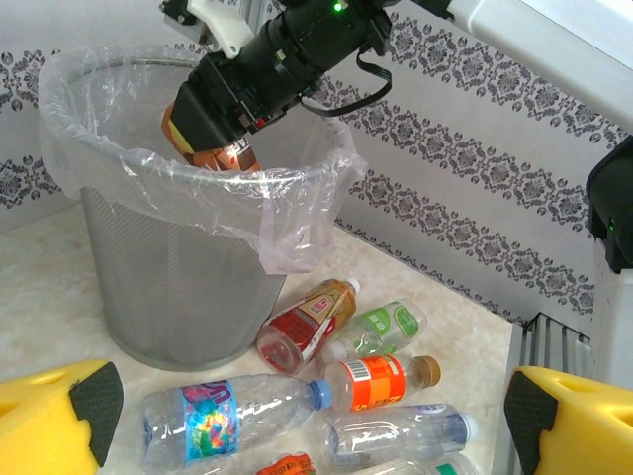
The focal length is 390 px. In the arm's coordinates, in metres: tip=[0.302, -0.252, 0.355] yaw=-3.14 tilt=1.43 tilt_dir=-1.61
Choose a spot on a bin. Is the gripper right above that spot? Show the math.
Bin: pixel (196, 246)
Where the gripper would land: below the picture
Offset right in the picture ≈ -0.068 m
Offset up in the picture ≈ 0.205 m
Picture right, in the arm's axes = (cos(yaw), sin(yaw)) = (cos(-3.14), sin(-3.14)) = (-1.000, -0.002)
Picture up, in the arm's axes = (-sin(yaw), cos(yaw)) = (0.002, -1.000)
Move = offset right · picture right + offset up · picture up = -0.068 · (-1.000, -0.002) + 0.205 · (0.002, -1.000) = (0.068, -0.205) m
Goal = tip + move = (0.302, -0.252) + (0.068, -0.205) = (0.370, -0.457) m
Distance to move = √(0.068² + (-0.205)²) = 0.216 m
Lined up (within 0.02 m)? 0.216 ≥ 0.02, so no
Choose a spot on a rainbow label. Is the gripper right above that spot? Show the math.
Rainbow label: pixel (212, 421)
Where the gripper would land: below the picture
Offset right in the picture ≈ -0.025 m
Offset up in the picture ≈ 0.136 m
Picture right, in the arm's axes = (cos(yaw), sin(yaw)) = (cos(-3.14), sin(-3.14)) = (-1.000, -0.002)
Picture up, in the arm's axes = (-sin(yaw), cos(yaw)) = (0.002, -1.000)
Move = offset right · picture right + offset up · picture up = -0.025 · (-1.000, -0.002) + 0.136 · (0.002, -1.000) = (0.025, -0.136) m
Goal = tip + move = (0.302, -0.252) + (0.025, -0.136) = (0.327, -0.388) m
Distance to move = √(0.025² + (-0.136)²) = 0.138 m
Lined up (within 0.02 m)? 0.138 ≥ 0.02, so no
